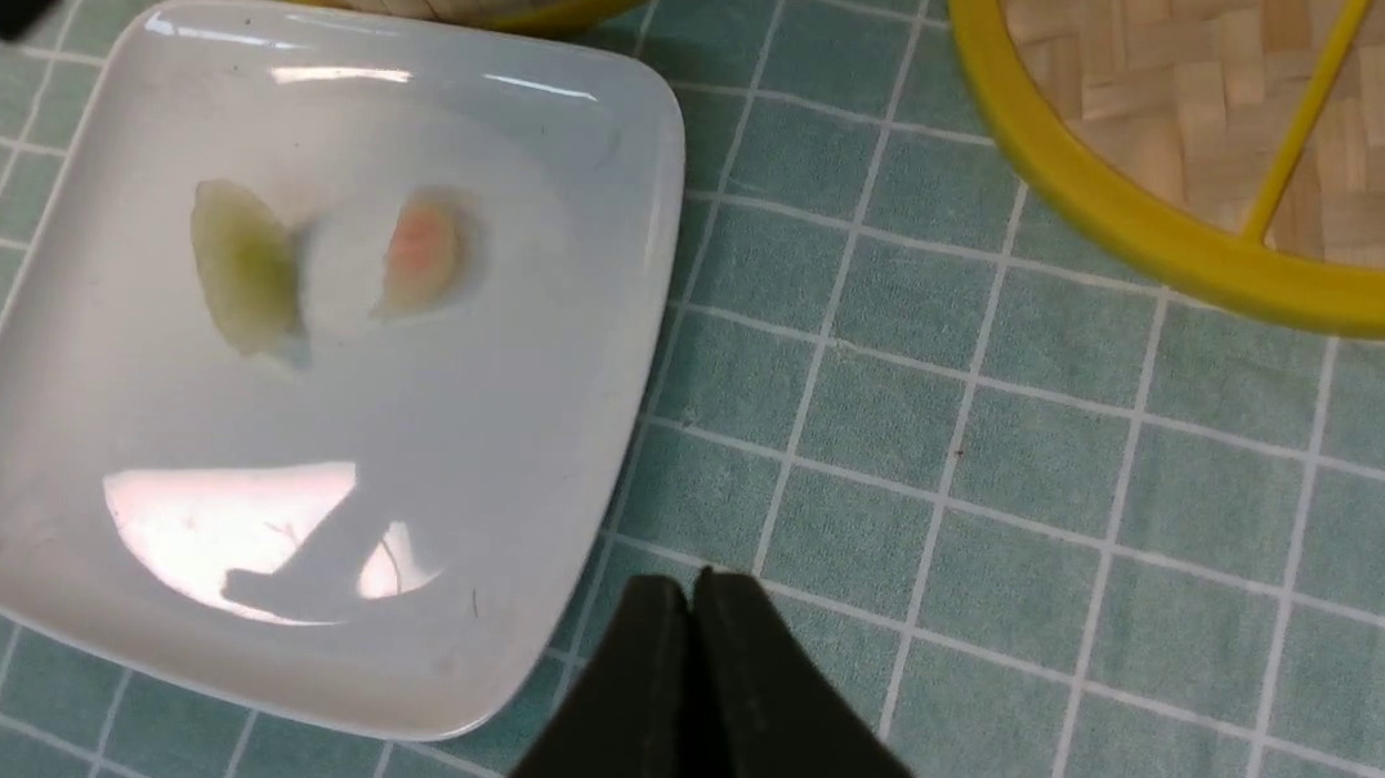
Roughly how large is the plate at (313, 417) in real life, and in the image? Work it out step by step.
Real span ≈ 23.7 cm
Opposite edges: (194, 690), (445, 30)
Apparent span = √((445 - 194)² + (690 - 30)²) = 706 px
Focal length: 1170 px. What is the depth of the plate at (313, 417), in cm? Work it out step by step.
Depth = focal length · real span / apparent span = 1170 · 23.7 / 706 = 39.3 cm
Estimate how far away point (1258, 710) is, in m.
0.313
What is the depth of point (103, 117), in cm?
43.9
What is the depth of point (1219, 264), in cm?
33.4
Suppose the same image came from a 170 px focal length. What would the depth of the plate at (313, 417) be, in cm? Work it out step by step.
Depth = focal length · real span / apparent span = 170 · 23.7 / 706 = 5.7 cm
